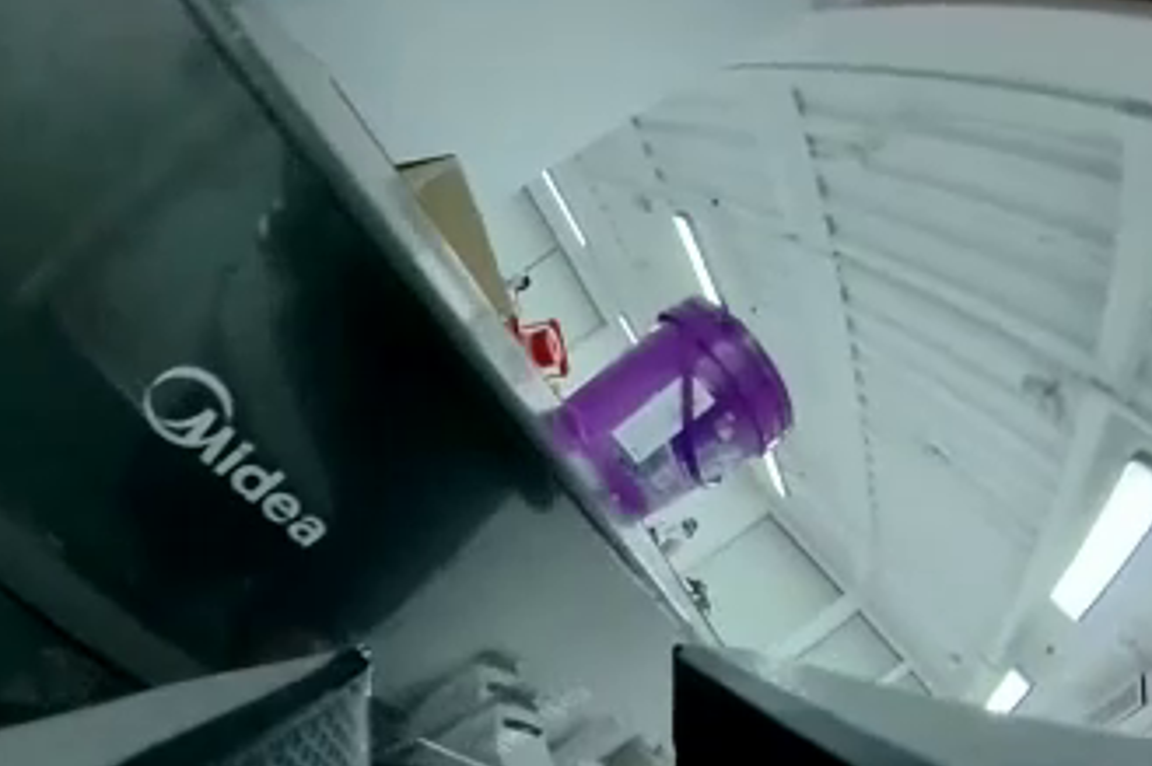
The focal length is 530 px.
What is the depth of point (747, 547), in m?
6.390
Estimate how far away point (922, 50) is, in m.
1.290
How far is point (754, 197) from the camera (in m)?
3.270
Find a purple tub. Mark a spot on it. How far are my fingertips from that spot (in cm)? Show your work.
Where the fingertips would meet: at (583, 638), depth ≈ 11.0 cm
Purple tub: at (667, 400), depth ≈ 43.2 cm
Forward = object depth - fingertip depth = 43.2 - 11.0 = 32.2 cm
Right of the fingertips ≈ 9.2 cm
Down from the fingertips ≈ -4.9 cm
Straight-line distance = √(forward² + right² + down²) = √(32.2² + 9.2² + (-4.9)²) = 33.8 cm
